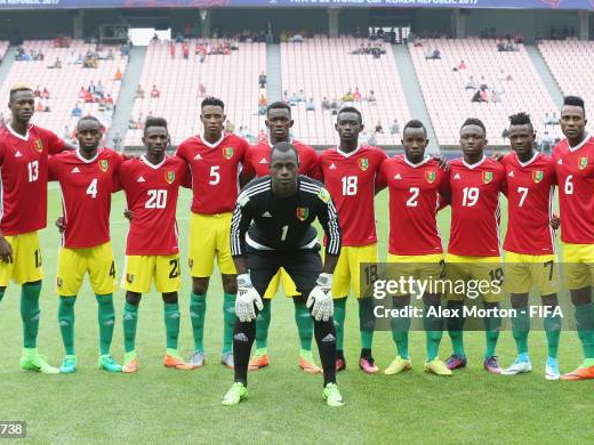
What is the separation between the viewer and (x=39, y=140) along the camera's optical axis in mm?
6801

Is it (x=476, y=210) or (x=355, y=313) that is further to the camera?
(x=355, y=313)

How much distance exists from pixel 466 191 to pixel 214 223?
7.45 ft

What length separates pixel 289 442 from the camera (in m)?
5.10

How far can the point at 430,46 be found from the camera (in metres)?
46.5

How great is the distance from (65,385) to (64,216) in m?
1.48

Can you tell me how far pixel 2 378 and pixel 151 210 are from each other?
6.19 feet

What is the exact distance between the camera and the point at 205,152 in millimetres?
7168

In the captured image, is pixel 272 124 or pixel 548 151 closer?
pixel 272 124

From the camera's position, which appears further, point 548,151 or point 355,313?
point 548,151

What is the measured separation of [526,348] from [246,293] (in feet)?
8.68

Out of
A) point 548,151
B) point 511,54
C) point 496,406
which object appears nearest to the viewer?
point 496,406

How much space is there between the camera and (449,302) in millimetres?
7012

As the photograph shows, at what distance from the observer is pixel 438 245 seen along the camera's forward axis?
693 cm

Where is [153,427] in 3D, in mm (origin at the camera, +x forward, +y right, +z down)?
(5387, -985, 1409)

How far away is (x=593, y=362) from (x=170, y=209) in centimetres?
390

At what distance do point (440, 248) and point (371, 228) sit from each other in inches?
24.8

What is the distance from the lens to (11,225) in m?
6.64

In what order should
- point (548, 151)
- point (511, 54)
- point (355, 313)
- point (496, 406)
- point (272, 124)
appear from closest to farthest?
point (496, 406), point (272, 124), point (355, 313), point (548, 151), point (511, 54)

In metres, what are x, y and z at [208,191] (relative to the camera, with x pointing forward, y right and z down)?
(7.12, -0.80, -0.29)

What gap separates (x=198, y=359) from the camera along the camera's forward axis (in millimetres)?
7055

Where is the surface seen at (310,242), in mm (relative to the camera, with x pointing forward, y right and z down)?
(6297, 106, 161)

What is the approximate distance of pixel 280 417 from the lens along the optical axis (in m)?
5.63
